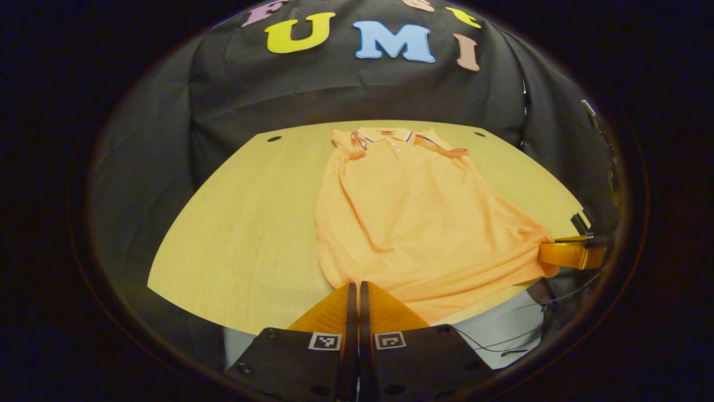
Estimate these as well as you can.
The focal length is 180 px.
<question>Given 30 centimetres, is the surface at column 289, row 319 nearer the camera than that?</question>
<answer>Yes</answer>
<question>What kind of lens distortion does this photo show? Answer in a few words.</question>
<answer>Wide-angle fisheye distortion</answer>
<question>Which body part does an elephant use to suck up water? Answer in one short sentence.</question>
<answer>An elephant uses its trunk to suck up water.</answer>
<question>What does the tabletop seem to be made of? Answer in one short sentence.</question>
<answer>It seems to be made of wood or a wood-look laminate.</answer>
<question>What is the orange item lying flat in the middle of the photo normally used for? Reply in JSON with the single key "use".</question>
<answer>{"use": "wearing on the upper body"}</answer>
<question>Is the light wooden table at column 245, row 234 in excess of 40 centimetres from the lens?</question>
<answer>No</answer>
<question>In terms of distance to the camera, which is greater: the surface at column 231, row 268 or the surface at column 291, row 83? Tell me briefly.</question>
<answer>The surface at column 291, row 83 is the more distant one.</answer>
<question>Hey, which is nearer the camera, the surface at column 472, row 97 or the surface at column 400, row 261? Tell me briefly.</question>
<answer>The surface at column 400, row 261, it seems.</answer>
